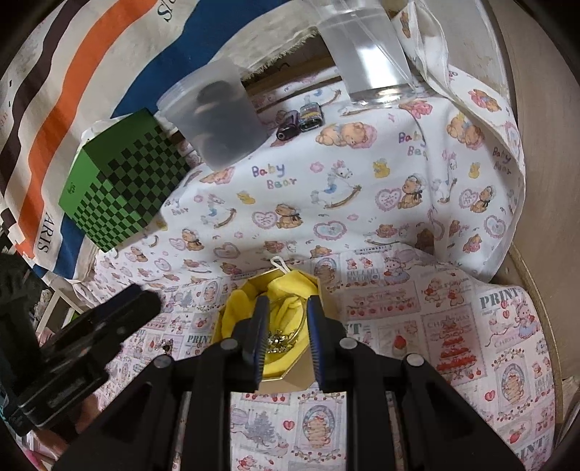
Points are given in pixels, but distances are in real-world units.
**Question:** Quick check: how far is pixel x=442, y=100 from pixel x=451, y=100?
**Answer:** 0.3 in

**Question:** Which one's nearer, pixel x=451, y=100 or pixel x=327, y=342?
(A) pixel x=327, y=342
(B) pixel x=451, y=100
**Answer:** A

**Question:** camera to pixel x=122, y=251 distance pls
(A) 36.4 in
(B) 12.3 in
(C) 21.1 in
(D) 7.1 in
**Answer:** B

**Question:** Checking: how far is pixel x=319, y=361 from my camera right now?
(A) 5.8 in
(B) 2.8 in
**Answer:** B

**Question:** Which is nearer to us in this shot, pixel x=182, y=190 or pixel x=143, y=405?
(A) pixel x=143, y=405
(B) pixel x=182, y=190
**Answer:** A

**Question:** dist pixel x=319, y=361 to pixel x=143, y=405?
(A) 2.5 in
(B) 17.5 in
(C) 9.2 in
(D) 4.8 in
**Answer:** A

